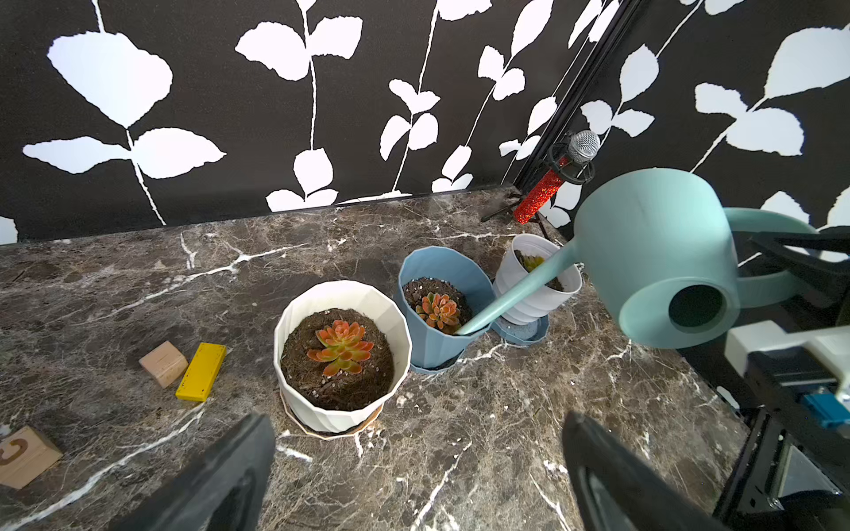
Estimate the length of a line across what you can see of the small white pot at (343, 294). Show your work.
Real size ~ 13.9 cm
Edges: (282, 393), (398, 310)
Size in the image = sqrt((398 - 282)**2 + (393 - 310)**2) = 143 px
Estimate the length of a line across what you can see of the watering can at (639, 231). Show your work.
Real size ~ 17.0 cm
Edges: (633, 340), (644, 169)
Size in the image = sqrt((644 - 633)**2 + (340 - 169)**2) = 171 px
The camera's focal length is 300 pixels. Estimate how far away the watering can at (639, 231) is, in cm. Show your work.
Depth = focal length * real size / size in the image = 300 * 17.0 / 171 = 29.8 cm
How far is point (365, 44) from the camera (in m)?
0.453
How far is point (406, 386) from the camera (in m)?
0.419
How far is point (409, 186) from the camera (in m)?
0.730
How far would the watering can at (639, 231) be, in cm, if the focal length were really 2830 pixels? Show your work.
Depth = focal length * real size / size in the image = 2830 * 17.0 / 171 = 281.3 cm
